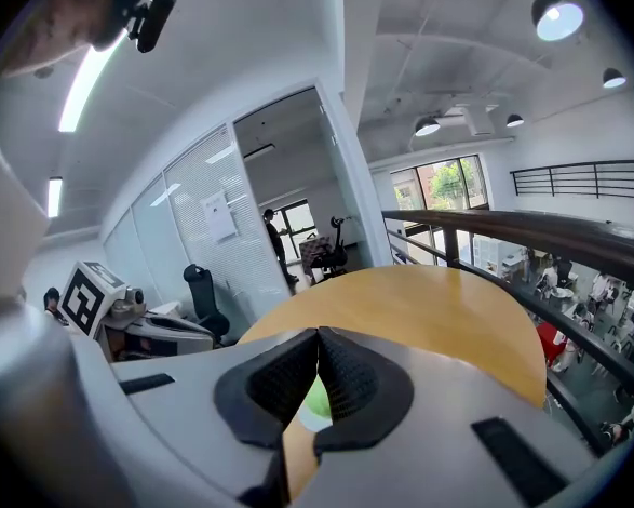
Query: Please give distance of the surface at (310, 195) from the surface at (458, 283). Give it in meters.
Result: Roughly 4.40 m.
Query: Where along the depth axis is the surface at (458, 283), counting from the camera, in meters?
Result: Roughly 0.48 m.
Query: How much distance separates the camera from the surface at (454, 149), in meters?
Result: Roughly 3.43 m.
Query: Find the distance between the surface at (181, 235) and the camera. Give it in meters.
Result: Roughly 1.63 m.
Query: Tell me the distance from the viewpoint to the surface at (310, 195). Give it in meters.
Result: Roughly 4.44 m.
